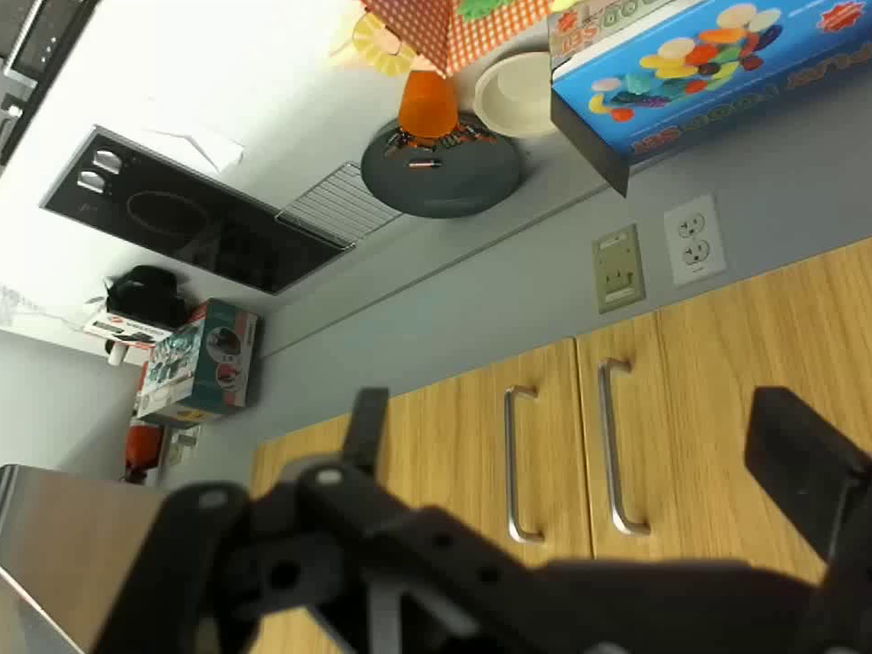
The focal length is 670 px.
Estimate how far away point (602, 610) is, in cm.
8.1
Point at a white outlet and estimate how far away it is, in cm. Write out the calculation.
Pixel: (691, 221)
Endpoints: (668, 245), (720, 235)
Apparent size = √((720 − 668)² + (245 − 235)²) = 53 px
True size ≈ 6.5 cm
Depth = focal length × true size / apparent size = 670 × 6.5 / 53 = 82.2 cm
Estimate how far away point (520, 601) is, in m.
0.080
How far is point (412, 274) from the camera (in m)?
1.258
